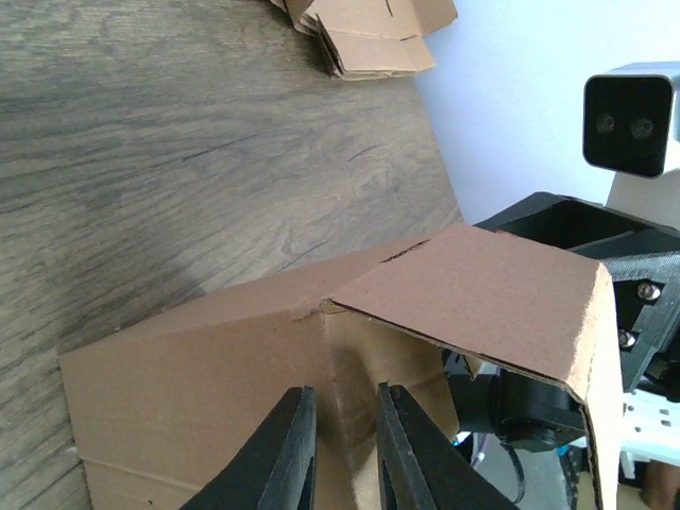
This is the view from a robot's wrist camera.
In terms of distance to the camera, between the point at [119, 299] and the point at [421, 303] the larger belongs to the point at [119, 299].
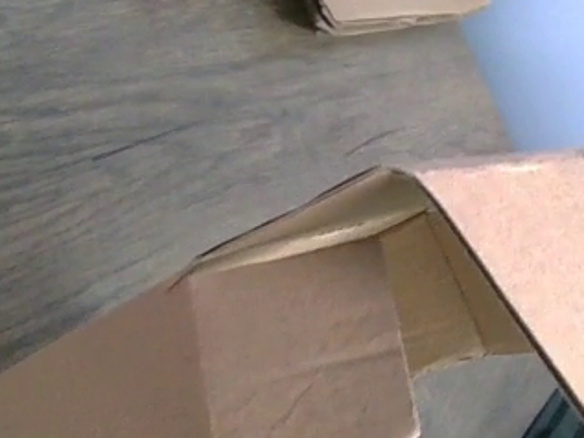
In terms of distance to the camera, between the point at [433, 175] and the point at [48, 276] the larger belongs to the point at [48, 276].
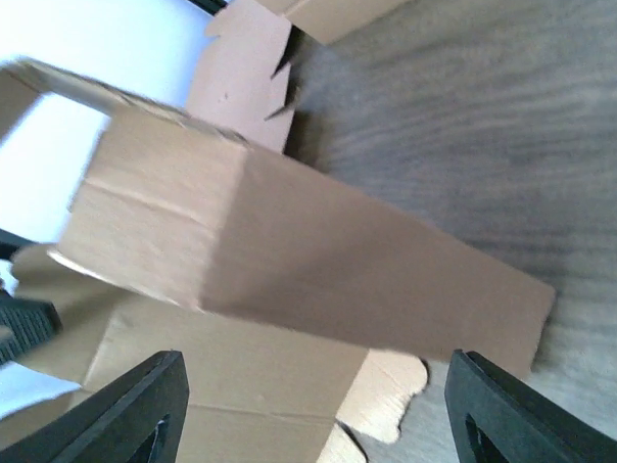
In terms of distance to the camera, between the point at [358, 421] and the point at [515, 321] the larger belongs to the point at [358, 421].
